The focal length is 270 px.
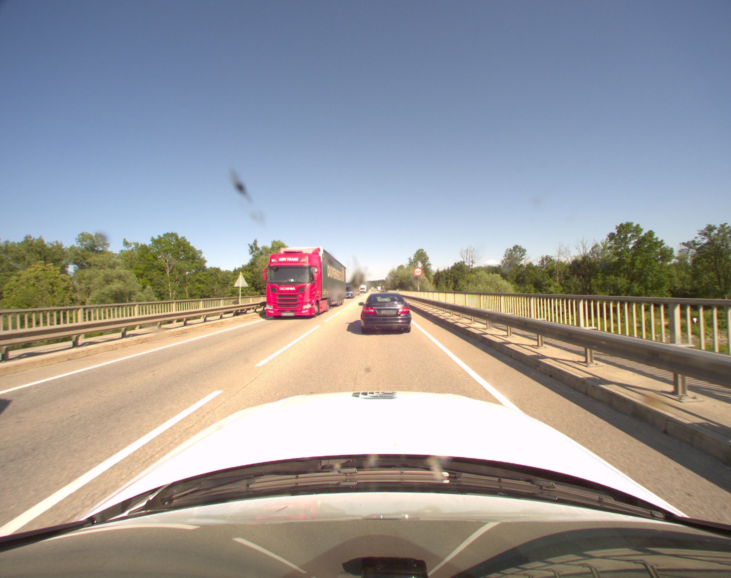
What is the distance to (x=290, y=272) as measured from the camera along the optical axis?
16.4 metres

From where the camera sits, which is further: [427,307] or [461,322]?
[427,307]

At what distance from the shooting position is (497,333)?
7.69 meters

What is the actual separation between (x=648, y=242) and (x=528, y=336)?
226ft

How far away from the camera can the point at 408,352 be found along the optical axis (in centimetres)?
642

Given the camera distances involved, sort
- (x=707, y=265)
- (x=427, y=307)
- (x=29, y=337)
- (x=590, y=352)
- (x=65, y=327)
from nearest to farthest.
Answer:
(x=590, y=352) < (x=29, y=337) < (x=65, y=327) < (x=427, y=307) < (x=707, y=265)

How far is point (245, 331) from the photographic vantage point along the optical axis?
10.5 m

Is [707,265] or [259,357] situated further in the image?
[707,265]

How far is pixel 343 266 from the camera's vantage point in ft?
92.0

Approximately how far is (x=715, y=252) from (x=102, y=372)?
103 metres

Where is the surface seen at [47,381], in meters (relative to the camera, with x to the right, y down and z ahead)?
(-5.69, 1.63, 4.82)

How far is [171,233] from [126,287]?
96.1 ft

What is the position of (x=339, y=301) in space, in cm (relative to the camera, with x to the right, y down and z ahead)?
(-288, 127, 2544)

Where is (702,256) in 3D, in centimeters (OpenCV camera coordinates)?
(7994, -743, 6583)

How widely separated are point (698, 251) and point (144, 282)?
131830 mm

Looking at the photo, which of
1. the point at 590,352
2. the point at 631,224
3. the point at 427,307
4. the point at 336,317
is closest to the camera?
the point at 590,352

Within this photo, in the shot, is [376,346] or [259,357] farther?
[376,346]

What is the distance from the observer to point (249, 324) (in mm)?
12568

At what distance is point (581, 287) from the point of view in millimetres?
66274

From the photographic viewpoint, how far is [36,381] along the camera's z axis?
4.86 meters

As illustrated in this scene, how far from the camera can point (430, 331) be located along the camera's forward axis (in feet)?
30.9

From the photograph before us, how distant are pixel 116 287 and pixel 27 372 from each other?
4883cm

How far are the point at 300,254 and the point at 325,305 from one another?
418 centimetres
